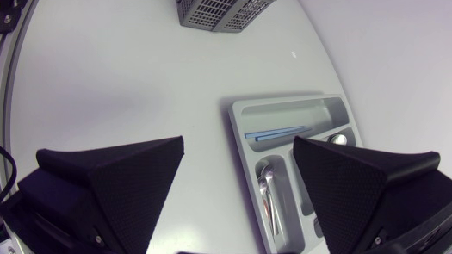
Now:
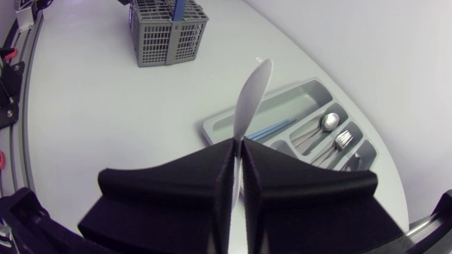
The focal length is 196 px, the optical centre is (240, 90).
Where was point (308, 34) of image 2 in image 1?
[343, 49]
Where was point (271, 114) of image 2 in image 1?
[292, 116]
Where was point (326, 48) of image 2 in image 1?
[354, 70]
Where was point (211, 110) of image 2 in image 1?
[239, 90]
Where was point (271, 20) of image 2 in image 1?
[312, 19]
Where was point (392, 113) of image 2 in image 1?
hidden
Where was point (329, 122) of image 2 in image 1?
[337, 143]
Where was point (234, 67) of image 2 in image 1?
[271, 53]
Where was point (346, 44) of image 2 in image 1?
[374, 75]
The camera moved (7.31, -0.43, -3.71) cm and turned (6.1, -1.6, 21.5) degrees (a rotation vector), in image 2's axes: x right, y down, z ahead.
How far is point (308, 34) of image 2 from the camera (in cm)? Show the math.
In image 1: (343, 49)
Lens distortion: too large to triangulate
Estimated depth ~ 71.7 cm
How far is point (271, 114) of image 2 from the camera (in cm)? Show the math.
In image 1: (292, 116)
Lens distortion: small
With the camera's turn undone = (292, 116) rotated by (-6.1, 1.6, -21.5) degrees = (309, 115)
Disparity in x = 309 - 271 = 38 px
Pixels from centre = 309 - 240 = 69 px
Depth = (focal length * move right - pixels from centre * move ahead) / disparity = (196 * 7.31 - 69 * (-3.71)) / 38 = (1432.76 - (-255.99)) / 38 = 1688.75 / 38 = 44.4 cm
